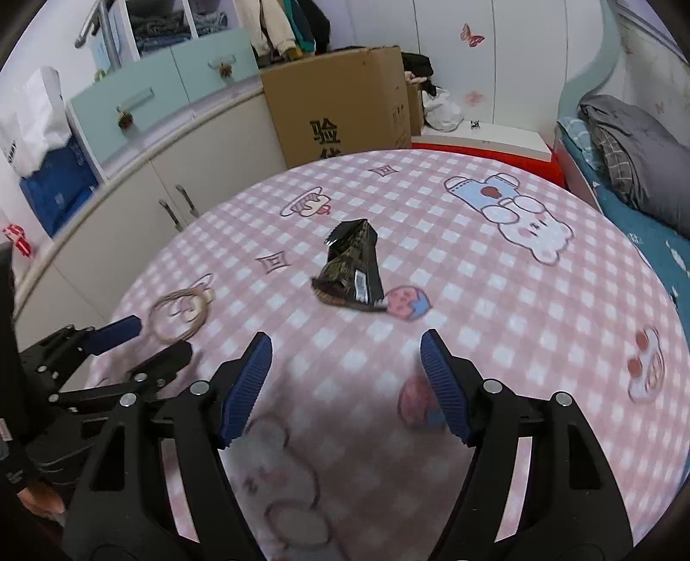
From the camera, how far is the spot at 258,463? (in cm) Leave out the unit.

10.9

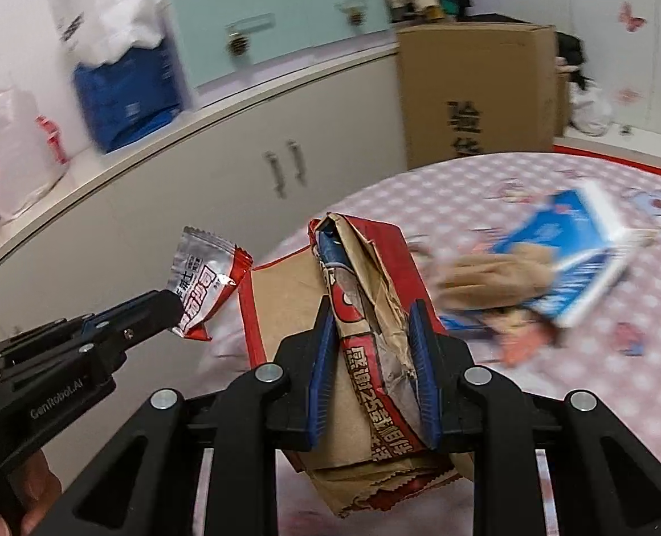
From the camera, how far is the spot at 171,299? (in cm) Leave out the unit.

16.7

